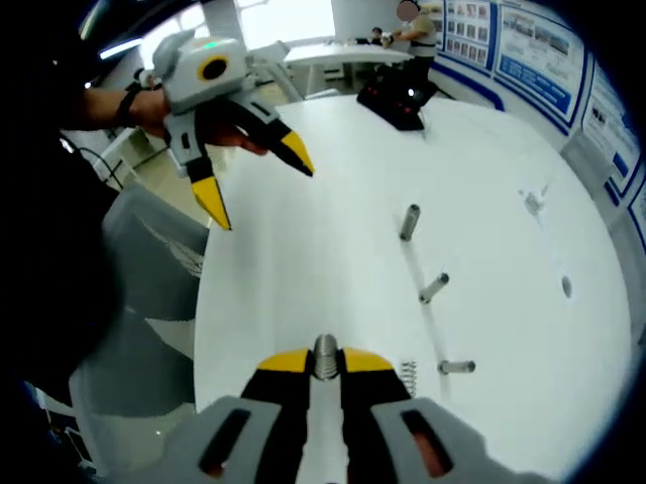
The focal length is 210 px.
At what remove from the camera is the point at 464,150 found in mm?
354

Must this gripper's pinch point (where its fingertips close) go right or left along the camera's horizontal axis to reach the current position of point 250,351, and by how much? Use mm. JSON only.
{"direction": "left", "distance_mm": 89}

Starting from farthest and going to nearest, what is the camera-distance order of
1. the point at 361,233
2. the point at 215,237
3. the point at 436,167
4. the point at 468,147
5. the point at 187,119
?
the point at 468,147
the point at 436,167
the point at 215,237
the point at 361,233
the point at 187,119

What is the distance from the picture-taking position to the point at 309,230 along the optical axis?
282mm

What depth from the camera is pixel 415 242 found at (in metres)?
0.257

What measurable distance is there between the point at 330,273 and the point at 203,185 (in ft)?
0.550

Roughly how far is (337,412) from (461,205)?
1.084 ft

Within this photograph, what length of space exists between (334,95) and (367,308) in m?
1.220

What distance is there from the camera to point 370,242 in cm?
26.4

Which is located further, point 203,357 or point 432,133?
point 432,133

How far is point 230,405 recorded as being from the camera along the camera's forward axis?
1.91 inches

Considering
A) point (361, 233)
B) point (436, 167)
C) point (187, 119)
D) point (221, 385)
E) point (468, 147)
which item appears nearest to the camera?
point (187, 119)

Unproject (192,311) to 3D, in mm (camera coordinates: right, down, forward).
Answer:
(-318, 145, 414)

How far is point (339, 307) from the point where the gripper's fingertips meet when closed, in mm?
102

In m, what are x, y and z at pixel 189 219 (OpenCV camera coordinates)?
(-0.217, -0.048, 0.282)

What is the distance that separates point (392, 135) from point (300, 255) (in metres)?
0.329

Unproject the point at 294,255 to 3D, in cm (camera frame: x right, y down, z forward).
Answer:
(-4.1, 0.7, 26.5)

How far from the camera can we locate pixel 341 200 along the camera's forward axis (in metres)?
0.304

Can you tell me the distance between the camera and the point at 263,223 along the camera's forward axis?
0.978 ft

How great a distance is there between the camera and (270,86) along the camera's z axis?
296.7cm

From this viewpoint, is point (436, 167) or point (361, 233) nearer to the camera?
point (361, 233)

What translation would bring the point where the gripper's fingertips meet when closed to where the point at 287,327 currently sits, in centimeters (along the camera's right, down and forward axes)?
(-4.8, 2.4, 9.5)

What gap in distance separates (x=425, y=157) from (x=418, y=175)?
2.52 inches

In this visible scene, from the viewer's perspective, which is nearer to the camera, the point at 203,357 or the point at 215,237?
the point at 203,357

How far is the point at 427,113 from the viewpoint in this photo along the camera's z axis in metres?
0.450

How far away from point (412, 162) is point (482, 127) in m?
0.375

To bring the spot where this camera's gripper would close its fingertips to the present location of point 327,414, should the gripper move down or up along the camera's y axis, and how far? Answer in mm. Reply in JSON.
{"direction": "down", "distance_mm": 106}
